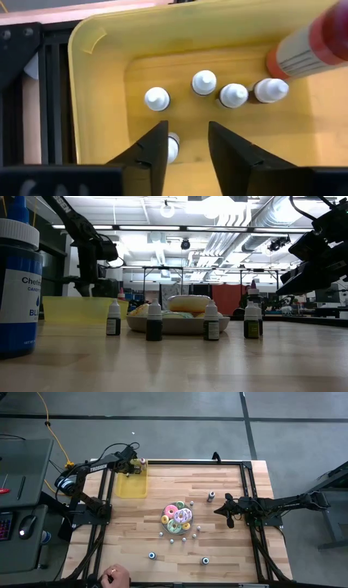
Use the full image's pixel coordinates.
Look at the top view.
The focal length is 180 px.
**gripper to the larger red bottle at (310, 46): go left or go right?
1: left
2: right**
2

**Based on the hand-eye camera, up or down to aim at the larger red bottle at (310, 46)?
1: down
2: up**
2

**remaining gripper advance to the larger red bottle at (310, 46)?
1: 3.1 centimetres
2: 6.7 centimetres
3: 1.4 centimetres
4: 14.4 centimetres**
3

